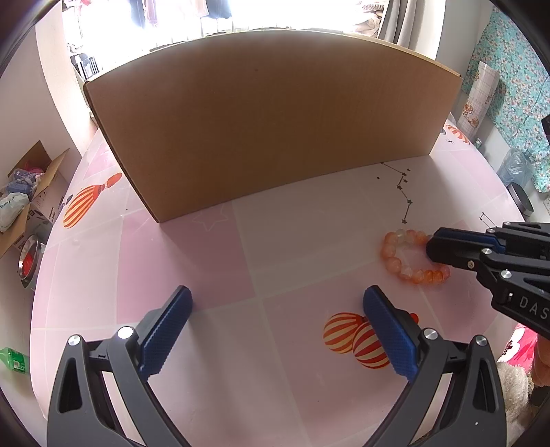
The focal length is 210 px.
Find a large open cardboard box and give the pixel. -> 268,113
Say the depth of the table at pixel 213,261. Measure in cm. Number only. -> 12.2
